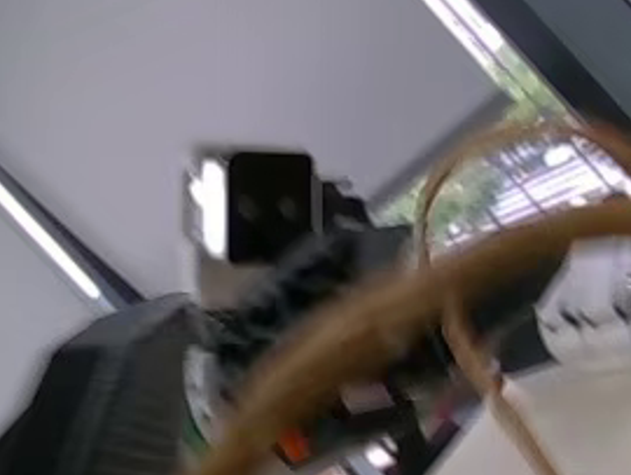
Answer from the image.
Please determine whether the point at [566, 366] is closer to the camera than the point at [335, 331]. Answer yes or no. No.
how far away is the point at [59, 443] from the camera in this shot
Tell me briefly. About 0.074m.
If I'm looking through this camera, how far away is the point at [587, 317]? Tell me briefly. The point at [587, 317] sits about 0.667m away.
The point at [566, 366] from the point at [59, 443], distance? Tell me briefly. Just about 0.691m.
